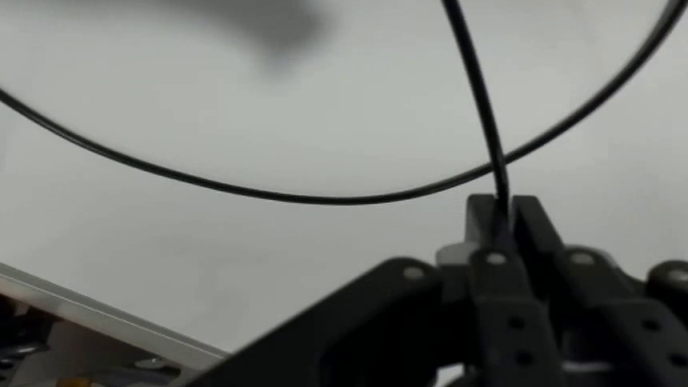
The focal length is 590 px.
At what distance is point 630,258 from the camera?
382mm

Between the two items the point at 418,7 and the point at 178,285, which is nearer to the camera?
the point at 418,7

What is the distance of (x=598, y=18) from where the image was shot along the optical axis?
0.701 feet

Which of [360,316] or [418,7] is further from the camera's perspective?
[418,7]

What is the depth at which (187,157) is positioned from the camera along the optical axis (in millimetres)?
286

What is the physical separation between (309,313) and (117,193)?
0.230 meters

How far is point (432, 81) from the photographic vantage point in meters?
0.243

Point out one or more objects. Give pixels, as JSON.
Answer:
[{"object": "looped charger cable", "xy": [338, 201]}]

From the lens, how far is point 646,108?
25.6 cm

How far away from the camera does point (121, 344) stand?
49.6cm

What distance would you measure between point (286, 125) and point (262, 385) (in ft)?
0.606

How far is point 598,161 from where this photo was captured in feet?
0.951

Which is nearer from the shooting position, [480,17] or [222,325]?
[480,17]

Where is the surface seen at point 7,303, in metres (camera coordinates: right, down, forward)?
(-0.226, 0.074, 0.427)

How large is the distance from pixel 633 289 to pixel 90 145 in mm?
241

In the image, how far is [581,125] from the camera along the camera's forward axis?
0.266 metres

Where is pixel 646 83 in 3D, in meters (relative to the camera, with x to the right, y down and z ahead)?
(0.132, -0.048, 0.243)

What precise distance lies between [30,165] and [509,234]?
240 mm
